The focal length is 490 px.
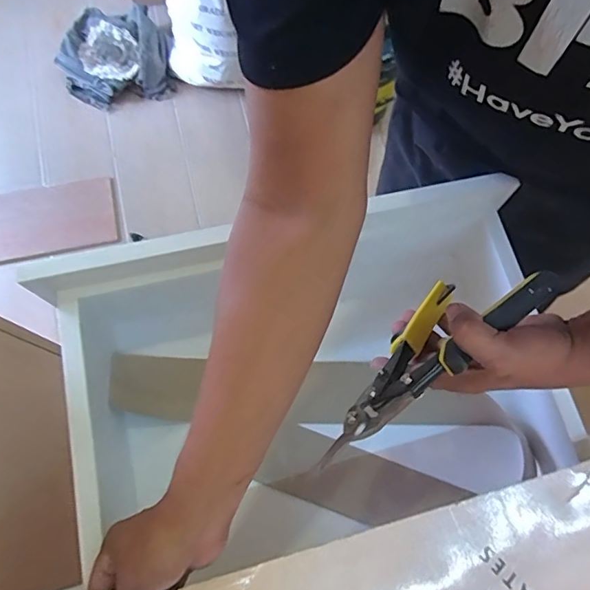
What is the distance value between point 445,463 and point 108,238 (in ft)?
3.658

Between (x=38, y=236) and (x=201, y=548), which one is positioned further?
(x=38, y=236)

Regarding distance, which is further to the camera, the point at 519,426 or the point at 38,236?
the point at 38,236

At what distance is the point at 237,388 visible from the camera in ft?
1.163

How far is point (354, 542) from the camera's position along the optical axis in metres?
0.427

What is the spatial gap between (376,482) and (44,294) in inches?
16.80

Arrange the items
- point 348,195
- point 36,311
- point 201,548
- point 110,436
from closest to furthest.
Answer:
point 348,195, point 201,548, point 110,436, point 36,311

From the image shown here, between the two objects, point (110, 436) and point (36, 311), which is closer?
point (110, 436)

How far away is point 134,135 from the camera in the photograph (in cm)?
145.7

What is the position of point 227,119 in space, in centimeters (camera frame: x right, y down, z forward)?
(-20.5, -54.2, 151.0)

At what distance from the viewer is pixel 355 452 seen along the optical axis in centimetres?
60.0

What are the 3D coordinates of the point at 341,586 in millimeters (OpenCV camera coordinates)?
(40, 246, 416)

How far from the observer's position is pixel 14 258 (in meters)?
1.341

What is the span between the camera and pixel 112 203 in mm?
1395

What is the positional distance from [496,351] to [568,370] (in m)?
0.059

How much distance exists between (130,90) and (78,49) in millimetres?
174

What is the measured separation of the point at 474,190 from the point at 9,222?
122.9 cm

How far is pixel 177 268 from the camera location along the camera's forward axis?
0.534m

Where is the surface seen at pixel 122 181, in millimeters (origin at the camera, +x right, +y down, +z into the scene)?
(-485, -322, 1410)

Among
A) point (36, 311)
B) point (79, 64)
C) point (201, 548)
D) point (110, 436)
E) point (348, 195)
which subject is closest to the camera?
point (348, 195)

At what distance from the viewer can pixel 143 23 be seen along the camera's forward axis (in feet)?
4.807

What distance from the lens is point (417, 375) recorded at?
382 millimetres

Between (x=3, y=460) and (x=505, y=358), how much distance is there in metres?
0.645
